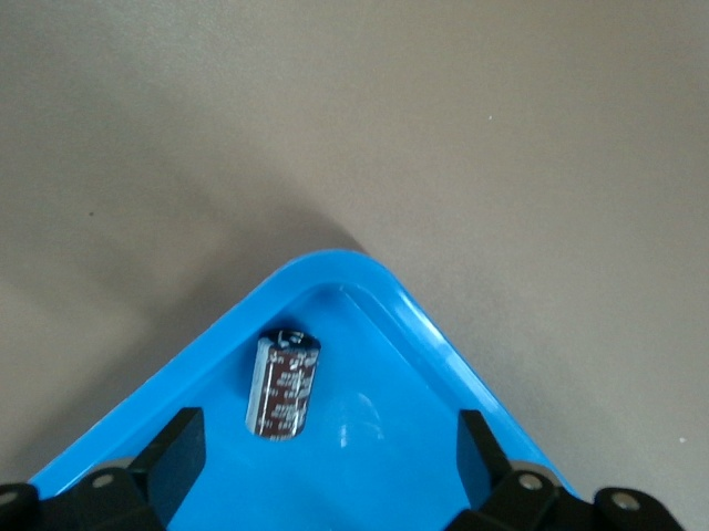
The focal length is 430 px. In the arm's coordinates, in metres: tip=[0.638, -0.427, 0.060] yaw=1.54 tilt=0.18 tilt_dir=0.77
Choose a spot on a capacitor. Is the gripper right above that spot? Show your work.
Capacitor: pixel (286, 353)
Where the gripper would land: (323, 364)
Offset right in the picture: about -0.018 m
Offset up in the picture: about 0.019 m
Picture right, in the arm's axes = (cos(yaw), sin(yaw)) = (cos(1.54), sin(1.54)) = (0.031, 1.000)
Picture up, in the arm's axes = (-sin(yaw), cos(yaw)) = (-1.000, 0.031)
Move = offset right * picture right + offset up * picture up = -0.018 * (0.031, 1.000) + 0.019 * (-1.000, 0.031) = (-0.020, -0.017) m
Goal = tip + move = (0.638, -0.427) + (-0.020, -0.017) = (0.618, -0.444) m
Length of the move = sqrt((-0.020)^2 + (-0.017)^2) = 0.026 m
Lined up (within 0.02 m)? 0.026 >= 0.02, so no
